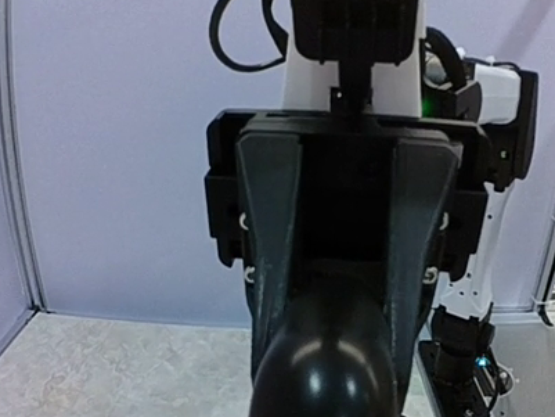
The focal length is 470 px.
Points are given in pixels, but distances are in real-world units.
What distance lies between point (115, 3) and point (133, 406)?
0.627 meters

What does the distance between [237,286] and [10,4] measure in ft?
2.200

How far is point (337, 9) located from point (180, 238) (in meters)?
0.745

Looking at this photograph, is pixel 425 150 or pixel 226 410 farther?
pixel 226 410

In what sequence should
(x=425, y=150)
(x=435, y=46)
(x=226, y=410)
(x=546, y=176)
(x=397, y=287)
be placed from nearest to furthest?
(x=397, y=287)
(x=425, y=150)
(x=435, y=46)
(x=226, y=410)
(x=546, y=176)

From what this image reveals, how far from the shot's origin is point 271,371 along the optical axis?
0.070 meters

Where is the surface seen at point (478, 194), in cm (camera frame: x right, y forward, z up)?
(7.2, 15.8, 0.5)

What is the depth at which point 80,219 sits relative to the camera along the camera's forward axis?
83.2cm

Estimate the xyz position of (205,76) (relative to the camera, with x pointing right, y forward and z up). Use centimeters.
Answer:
(-11.8, 73.8, 21.2)

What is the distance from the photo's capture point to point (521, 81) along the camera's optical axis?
0.427 m

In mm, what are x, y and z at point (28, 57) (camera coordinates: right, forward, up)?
(-448, 737, 270)

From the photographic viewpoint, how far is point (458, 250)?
0.546 feet

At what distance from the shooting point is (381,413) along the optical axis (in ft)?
0.213

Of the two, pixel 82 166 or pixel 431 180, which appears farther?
pixel 82 166

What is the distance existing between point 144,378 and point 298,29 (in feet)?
2.159

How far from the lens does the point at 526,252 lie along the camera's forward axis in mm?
808

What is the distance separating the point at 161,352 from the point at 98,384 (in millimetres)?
123

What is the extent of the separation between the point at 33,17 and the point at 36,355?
579 millimetres

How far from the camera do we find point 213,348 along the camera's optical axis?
2.455ft

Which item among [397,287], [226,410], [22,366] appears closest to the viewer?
[397,287]

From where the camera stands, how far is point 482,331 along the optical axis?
577 mm

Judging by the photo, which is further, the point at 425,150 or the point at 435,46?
the point at 435,46

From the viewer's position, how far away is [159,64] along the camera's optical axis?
0.734 m
